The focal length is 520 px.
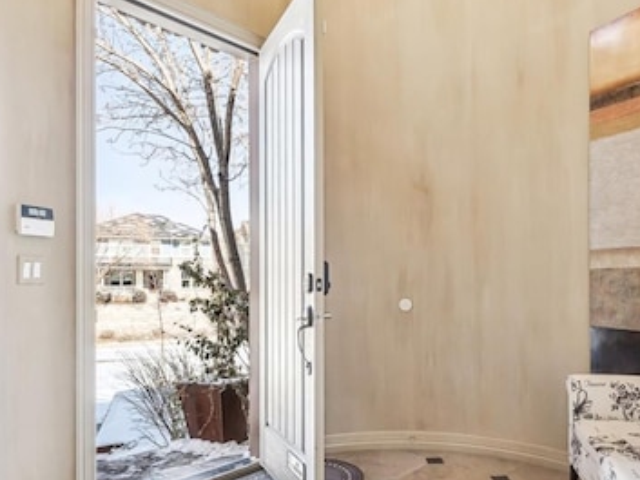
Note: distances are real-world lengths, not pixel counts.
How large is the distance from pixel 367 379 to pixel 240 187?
81.4 inches

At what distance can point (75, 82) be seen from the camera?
8.75 feet

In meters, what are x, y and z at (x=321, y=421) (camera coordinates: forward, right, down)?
(2.45, 0.02, 0.88)

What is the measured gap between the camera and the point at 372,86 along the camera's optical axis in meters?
3.64

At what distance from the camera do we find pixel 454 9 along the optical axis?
3.50 m

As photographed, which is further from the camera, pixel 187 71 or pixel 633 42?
pixel 187 71

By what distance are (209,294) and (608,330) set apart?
3071mm

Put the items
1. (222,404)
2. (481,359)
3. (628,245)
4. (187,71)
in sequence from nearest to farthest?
(628,245), (481,359), (222,404), (187,71)

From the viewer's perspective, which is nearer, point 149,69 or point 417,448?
point 417,448

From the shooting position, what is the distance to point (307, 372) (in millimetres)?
2500

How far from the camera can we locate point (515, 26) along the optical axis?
3.28 m

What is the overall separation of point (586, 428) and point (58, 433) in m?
2.43

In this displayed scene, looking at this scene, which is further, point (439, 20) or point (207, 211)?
point (207, 211)

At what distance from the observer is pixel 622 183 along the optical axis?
263cm

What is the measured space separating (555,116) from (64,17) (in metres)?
2.60

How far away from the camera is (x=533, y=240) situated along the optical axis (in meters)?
3.11

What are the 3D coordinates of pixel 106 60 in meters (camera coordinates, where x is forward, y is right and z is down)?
(4.62, -1.63, -1.39)

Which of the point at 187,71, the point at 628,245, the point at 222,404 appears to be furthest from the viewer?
the point at 187,71

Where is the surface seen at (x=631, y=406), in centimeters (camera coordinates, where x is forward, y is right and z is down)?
(229, 156, 84)

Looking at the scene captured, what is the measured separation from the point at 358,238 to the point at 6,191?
1.96 m

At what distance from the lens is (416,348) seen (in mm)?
3493

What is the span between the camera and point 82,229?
2620mm

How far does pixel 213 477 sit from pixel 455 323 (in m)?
1.77
